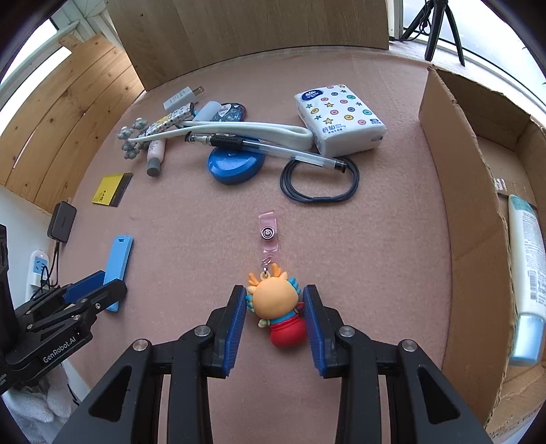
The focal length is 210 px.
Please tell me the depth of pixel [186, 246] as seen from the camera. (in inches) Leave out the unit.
6.2

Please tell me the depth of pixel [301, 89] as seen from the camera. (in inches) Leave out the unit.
8.0

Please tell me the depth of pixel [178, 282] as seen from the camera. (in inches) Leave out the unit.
5.8

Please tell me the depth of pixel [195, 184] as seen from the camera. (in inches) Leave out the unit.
7.1

